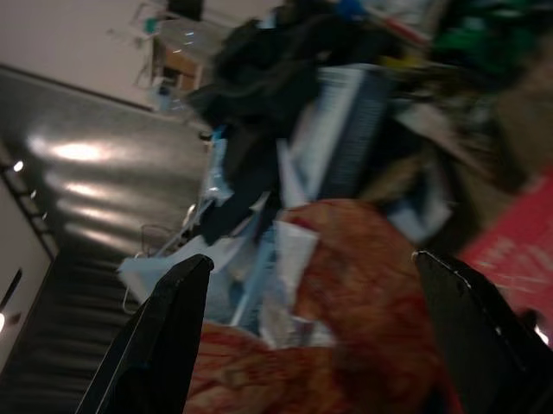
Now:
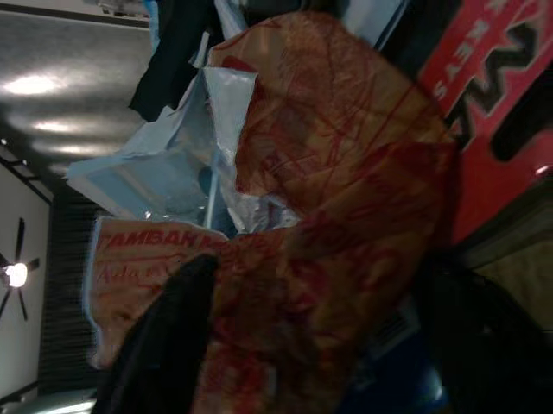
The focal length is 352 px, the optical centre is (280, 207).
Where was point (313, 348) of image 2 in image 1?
out of view
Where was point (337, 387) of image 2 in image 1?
out of view
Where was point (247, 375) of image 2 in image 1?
out of view
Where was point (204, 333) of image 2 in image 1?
out of view
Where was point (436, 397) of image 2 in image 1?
out of view
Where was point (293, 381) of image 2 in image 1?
out of view
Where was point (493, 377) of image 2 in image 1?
on the gripper
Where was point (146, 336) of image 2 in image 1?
on the gripper
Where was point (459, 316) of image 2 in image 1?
on the gripper
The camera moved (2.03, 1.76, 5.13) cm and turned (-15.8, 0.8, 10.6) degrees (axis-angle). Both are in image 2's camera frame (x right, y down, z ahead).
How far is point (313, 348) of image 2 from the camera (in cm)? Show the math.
Match in image 1: out of view, so can't triangulate
Depth by eye: about 9.2 cm
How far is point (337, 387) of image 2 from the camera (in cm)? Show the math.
Match in image 1: out of view, so can't triangulate
Depth by eye: about 9.2 cm
